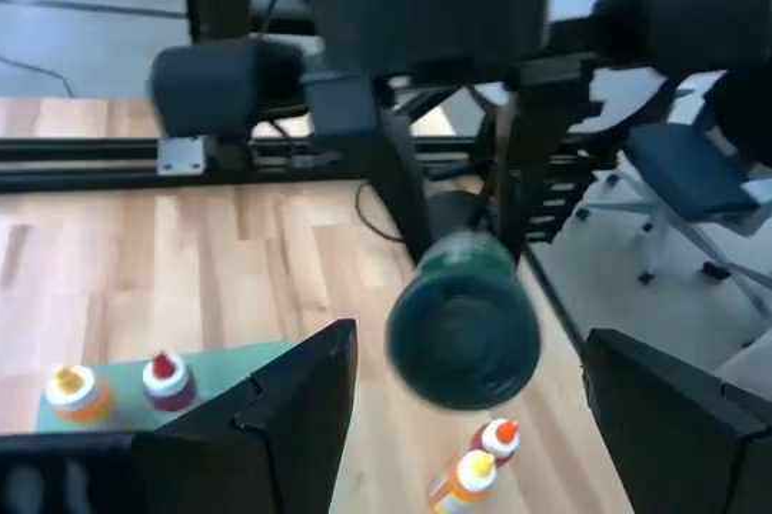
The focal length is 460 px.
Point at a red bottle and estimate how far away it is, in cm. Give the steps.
Pixel: (496, 437)
Endpoints: (480, 427), (515, 449)
Apparent size = √((515 − 480)² + (449 − 427)²) = 41 px
True size ≈ 3.2 cm
Depth = focal length × true size ÷ apparent size = 460 × 3.2 ÷ 41 = 35.9 cm
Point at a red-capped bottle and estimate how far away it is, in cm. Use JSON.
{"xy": [169, 386], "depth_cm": 33.8}
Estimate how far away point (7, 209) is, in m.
0.496
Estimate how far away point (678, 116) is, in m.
2.116
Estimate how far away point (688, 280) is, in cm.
203.7
